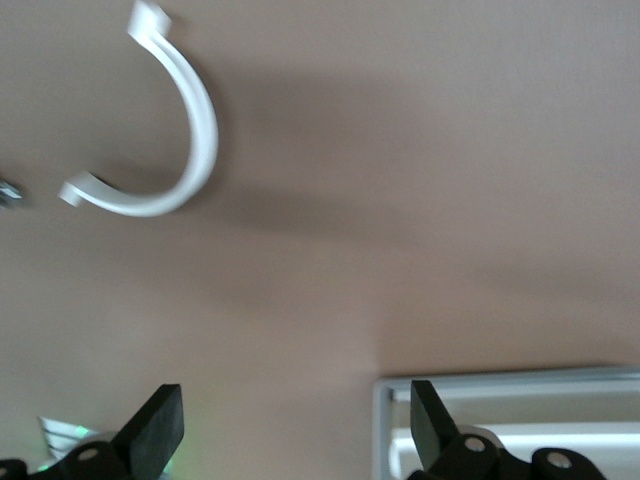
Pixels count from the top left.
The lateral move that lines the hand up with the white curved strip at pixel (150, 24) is 5 inches to the left.
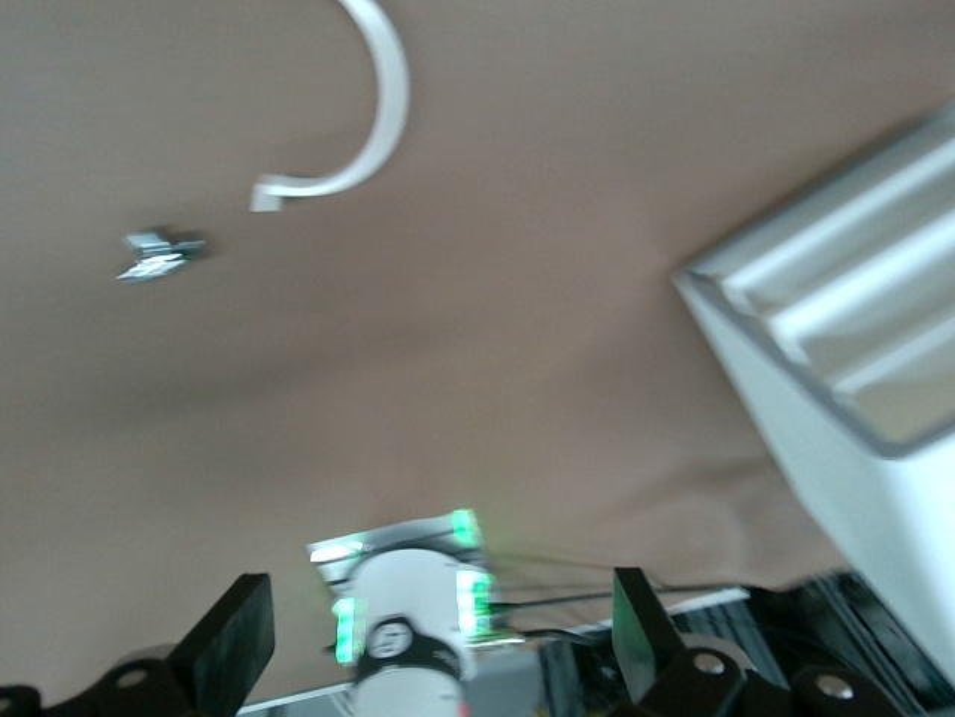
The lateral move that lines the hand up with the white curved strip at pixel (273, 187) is 6 inches to the left.
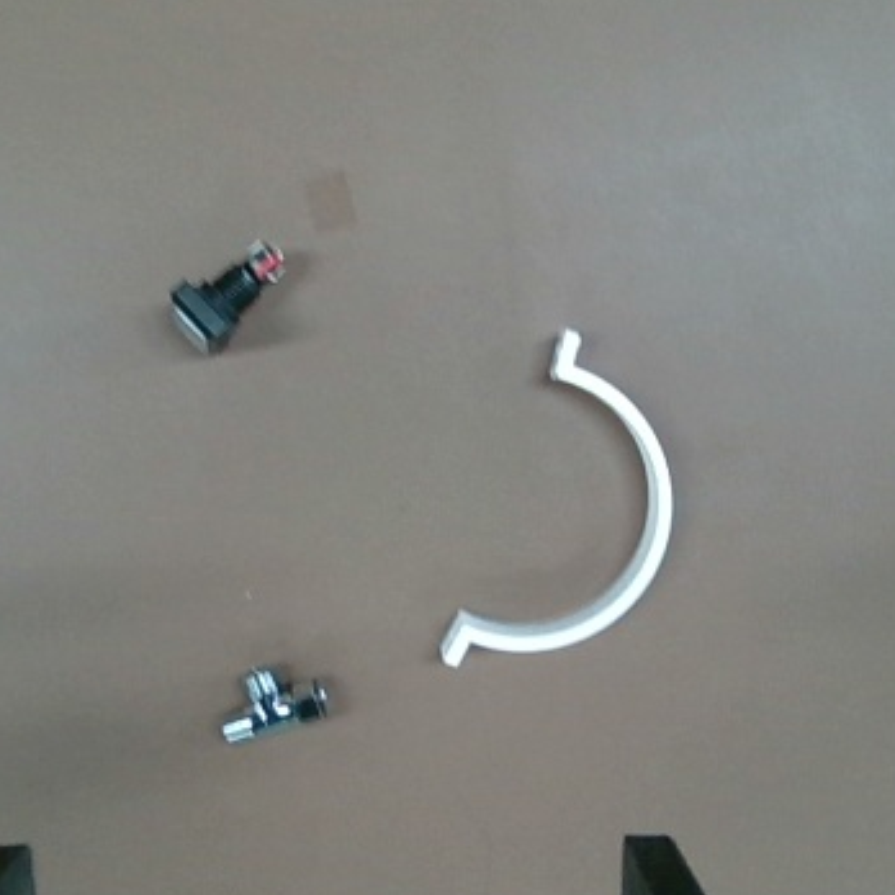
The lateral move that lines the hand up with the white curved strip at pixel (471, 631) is 2 inches to the right.
